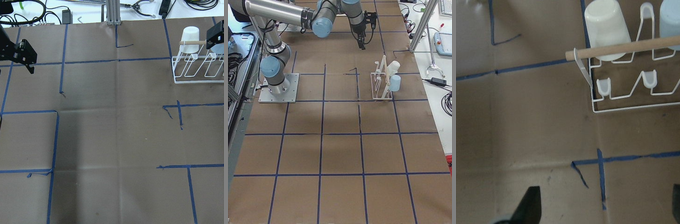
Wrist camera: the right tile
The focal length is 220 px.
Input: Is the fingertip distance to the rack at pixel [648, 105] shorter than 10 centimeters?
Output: Nope.
